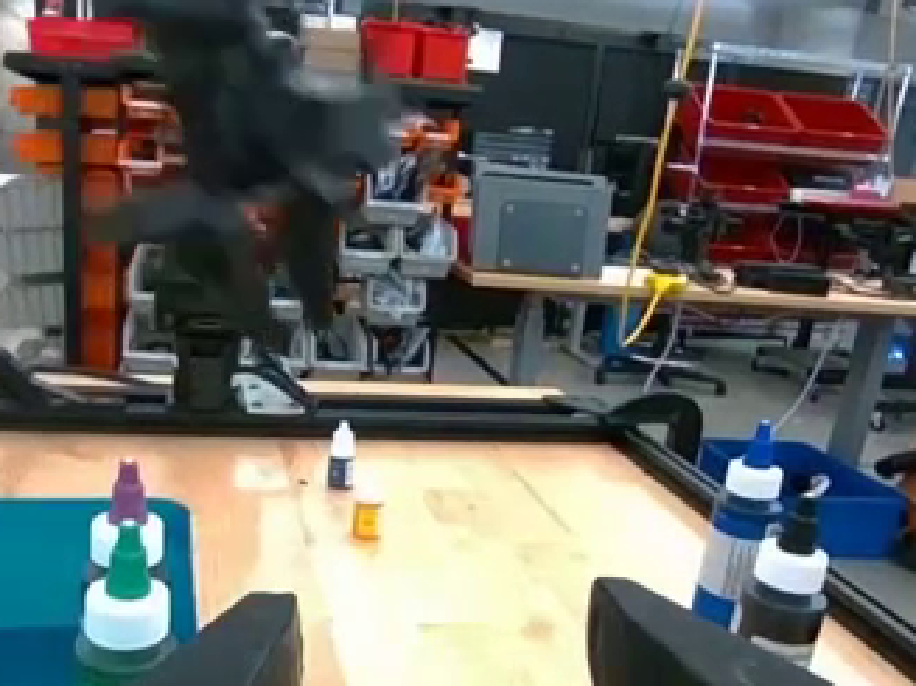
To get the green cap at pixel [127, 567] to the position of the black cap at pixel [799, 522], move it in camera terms 263 mm right, 8 mm up and 89 mm forward.
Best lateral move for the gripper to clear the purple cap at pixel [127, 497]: right.
